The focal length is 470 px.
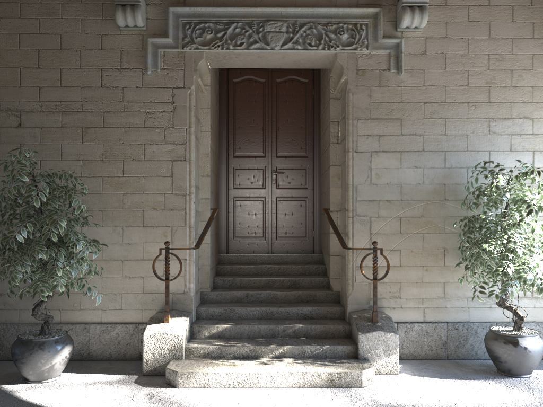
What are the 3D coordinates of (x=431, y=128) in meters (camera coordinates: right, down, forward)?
(1.32, -0.80, 3.89)

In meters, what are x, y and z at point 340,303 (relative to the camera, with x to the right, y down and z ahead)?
(0.62, 0.70, 4.22)

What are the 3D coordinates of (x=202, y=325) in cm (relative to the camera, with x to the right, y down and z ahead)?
(-55, 80, 374)

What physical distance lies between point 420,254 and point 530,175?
100 centimetres

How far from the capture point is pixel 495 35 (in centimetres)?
390

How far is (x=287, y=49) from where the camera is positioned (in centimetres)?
386

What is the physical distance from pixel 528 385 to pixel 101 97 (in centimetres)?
388

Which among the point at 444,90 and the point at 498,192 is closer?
the point at 498,192

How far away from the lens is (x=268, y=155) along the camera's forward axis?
506 centimetres

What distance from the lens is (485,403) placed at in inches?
114

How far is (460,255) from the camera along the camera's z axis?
12.7 feet

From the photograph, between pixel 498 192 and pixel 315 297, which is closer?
pixel 498 192

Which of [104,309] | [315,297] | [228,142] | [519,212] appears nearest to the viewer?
[519,212]

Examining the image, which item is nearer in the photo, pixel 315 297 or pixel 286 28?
pixel 286 28

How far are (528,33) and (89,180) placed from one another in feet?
12.6

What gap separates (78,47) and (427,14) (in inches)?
111

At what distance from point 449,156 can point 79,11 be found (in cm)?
328

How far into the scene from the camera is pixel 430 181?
3.88 m

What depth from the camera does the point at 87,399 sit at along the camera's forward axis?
9.69ft

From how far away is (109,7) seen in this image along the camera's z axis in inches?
152

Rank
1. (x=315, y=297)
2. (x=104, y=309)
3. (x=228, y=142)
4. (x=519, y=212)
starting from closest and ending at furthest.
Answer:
1. (x=519, y=212)
2. (x=104, y=309)
3. (x=315, y=297)
4. (x=228, y=142)

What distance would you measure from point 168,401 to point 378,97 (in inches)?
111

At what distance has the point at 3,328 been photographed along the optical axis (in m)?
3.82
